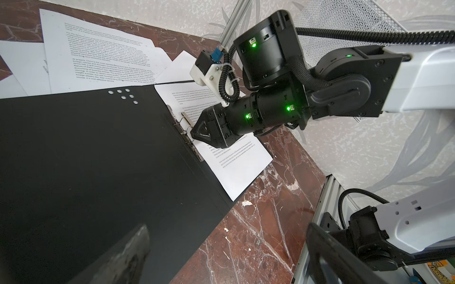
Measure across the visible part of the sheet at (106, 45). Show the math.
True size ~ 23.0 cm
Edges: (45, 51), (152, 41)
Apparent size = sqrt((152 - 45)**2 + (51 - 41)**2) = 107 px
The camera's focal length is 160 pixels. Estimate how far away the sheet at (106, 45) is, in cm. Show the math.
Distance = focal length * true size / apparent size = 160 * 23.0 / 107 = 34.4 cm
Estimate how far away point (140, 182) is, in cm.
24.7
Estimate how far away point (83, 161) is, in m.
0.22
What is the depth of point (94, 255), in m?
0.18
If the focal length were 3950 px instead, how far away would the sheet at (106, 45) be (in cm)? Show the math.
Distance = focal length * true size / apparent size = 3950 * 23.0 / 107 = 849.1 cm
